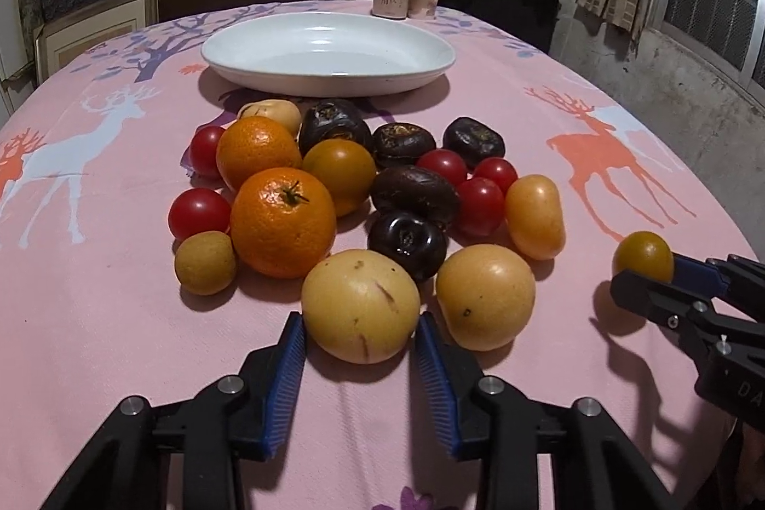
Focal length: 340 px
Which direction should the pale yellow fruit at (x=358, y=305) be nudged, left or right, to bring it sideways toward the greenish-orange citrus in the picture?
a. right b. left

a.

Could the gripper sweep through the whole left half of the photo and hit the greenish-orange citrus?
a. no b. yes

a.

